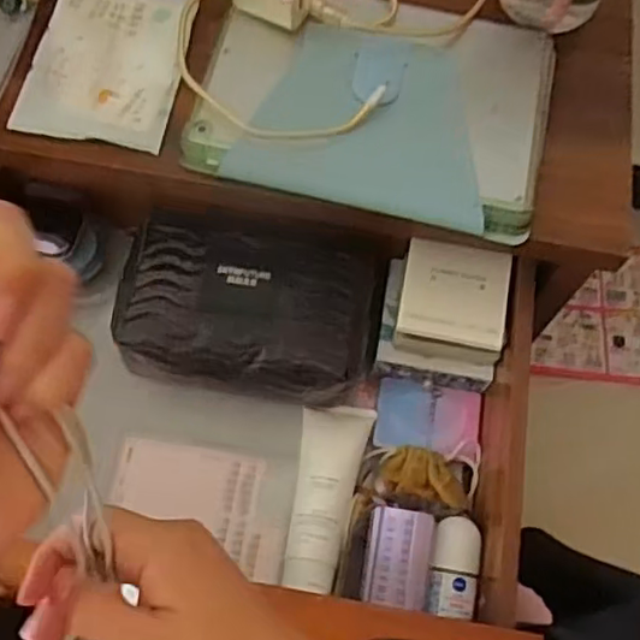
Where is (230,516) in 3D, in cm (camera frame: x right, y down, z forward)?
(-7.0, 15.4, 57.5)

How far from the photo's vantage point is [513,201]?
1.746 ft

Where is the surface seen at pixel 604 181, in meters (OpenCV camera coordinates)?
(0.213, -0.104, 0.578)

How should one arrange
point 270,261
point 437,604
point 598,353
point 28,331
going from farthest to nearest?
point 598,353 → point 270,261 → point 437,604 → point 28,331

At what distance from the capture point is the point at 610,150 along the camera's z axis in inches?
23.11

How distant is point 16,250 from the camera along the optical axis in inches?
8.52

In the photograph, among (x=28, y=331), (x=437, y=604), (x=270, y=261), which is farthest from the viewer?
(x=270, y=261)

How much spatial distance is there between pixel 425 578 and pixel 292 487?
12.6 cm

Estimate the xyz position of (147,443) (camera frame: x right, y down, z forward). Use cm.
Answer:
(-14.0, 10.0, 59.8)

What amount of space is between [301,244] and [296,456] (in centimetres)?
16.9

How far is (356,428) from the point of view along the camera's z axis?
1.998ft

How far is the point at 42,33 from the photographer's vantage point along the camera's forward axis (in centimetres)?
58.3

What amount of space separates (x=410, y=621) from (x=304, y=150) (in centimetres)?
32.8

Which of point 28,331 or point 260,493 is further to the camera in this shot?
point 260,493

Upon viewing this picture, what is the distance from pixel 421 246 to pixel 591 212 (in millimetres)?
128

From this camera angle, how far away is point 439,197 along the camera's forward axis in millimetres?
538

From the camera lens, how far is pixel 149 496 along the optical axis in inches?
22.74

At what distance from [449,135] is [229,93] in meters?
0.164

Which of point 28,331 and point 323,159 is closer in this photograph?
point 28,331

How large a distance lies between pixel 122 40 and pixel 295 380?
292mm

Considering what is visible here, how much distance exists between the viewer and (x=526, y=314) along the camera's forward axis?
22.72 inches

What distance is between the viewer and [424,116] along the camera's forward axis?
564 millimetres

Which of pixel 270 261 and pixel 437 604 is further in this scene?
pixel 270 261
